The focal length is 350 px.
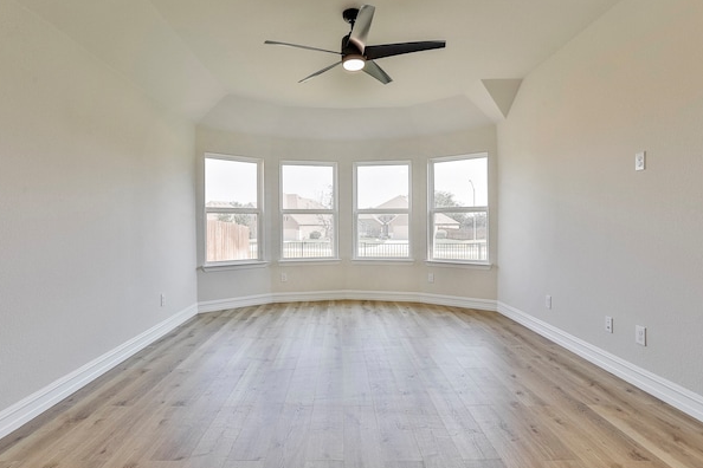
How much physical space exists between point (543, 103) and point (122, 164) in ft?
13.2

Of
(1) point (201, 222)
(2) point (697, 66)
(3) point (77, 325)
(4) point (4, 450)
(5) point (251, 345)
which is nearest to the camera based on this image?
(4) point (4, 450)

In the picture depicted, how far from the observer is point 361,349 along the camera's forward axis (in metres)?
3.24

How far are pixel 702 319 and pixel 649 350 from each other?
453mm

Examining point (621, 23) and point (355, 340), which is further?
point (355, 340)

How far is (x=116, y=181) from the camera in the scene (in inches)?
114

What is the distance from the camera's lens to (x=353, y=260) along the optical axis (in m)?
5.30

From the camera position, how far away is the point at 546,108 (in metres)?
3.50

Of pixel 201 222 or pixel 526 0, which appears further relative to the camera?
pixel 201 222

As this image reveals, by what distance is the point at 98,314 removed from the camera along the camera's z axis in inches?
105

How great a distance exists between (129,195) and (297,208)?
8.00 ft

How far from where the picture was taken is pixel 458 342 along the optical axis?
11.3 ft

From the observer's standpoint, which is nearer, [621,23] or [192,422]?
[192,422]

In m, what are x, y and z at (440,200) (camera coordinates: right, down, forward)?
(1.28, -0.49, 5.03)

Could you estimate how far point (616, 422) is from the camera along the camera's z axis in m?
2.07

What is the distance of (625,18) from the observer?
251 centimetres

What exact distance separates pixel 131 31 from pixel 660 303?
167 inches

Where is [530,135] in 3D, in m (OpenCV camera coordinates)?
(1.94, -1.07, 3.81)

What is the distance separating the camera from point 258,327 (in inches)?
153

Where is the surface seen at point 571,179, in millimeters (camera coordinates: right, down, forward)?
(1975, -499, 3185)

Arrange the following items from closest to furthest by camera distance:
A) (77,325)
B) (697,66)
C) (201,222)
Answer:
(697,66), (77,325), (201,222)

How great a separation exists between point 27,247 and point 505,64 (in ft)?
13.8

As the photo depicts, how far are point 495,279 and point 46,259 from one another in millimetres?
4572
